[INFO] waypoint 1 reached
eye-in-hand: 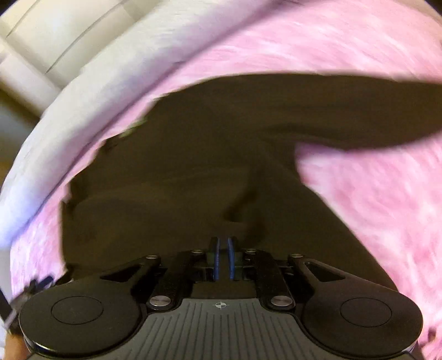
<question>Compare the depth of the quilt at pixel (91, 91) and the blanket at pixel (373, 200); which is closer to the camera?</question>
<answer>the blanket</answer>
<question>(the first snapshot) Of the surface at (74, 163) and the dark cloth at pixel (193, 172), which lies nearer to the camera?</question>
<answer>the dark cloth at pixel (193, 172)</answer>
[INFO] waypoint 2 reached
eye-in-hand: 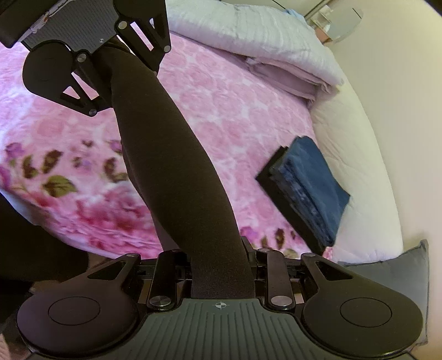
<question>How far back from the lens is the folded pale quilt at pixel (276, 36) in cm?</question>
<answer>75.5 cm</answer>
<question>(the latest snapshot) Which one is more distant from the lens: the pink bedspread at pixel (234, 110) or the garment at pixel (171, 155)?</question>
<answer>the pink bedspread</answer>
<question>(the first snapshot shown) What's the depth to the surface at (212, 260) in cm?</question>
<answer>9.6 cm</answer>
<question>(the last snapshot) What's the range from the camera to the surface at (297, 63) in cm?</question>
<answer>79.3 cm</answer>
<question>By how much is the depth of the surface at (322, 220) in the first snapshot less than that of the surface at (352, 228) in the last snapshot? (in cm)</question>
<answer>45.1 cm</answer>
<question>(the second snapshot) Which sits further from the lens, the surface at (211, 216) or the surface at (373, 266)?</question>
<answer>the surface at (373, 266)</answer>
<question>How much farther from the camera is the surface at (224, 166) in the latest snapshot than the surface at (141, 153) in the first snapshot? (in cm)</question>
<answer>24.9 cm</answer>
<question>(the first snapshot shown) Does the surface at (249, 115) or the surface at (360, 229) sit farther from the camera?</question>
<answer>the surface at (249, 115)</answer>
